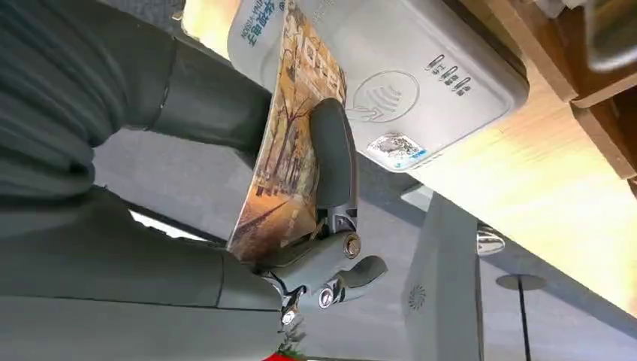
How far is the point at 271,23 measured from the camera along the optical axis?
0.14m
